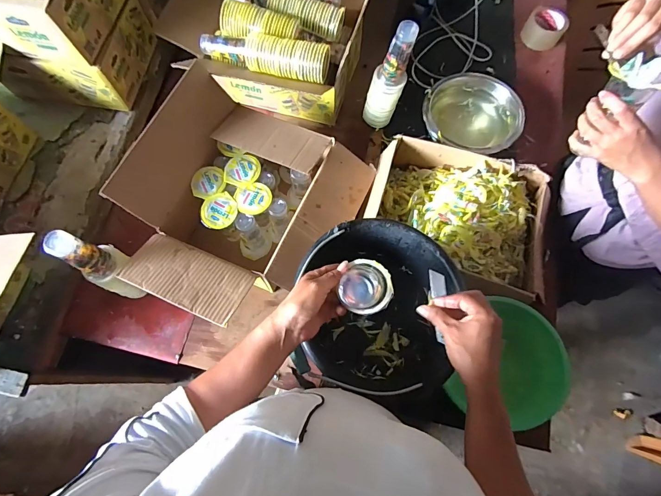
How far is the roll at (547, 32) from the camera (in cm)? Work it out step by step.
Edges: (557, 9), (531, 50)
True span ≈ 13.1 cm
Apparent span = √((557 − 531)² + (50 − 9)²) = 49 px
Focal length ≈ 350 px
Depth = focal length × true span / apparent span = 350 × 13.1 / 49 = 93.6 cm
